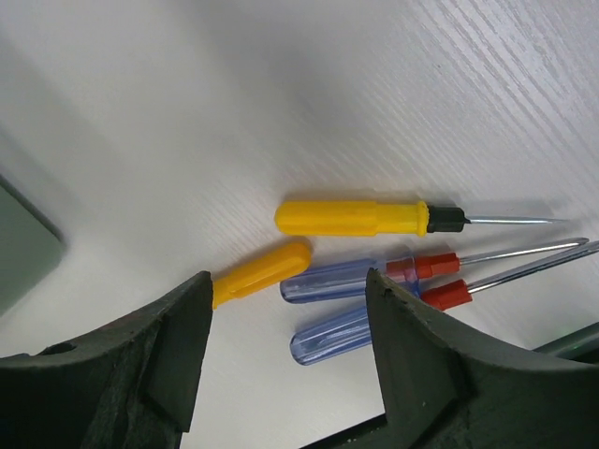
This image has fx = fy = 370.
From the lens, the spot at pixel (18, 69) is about 20.4 cm away.
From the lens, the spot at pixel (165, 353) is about 9.2 cm away.
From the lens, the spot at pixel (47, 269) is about 23.9 cm away.
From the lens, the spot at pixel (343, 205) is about 19.7 cm away.
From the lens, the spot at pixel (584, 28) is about 15.0 cm away.
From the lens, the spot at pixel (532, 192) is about 18.4 cm away.
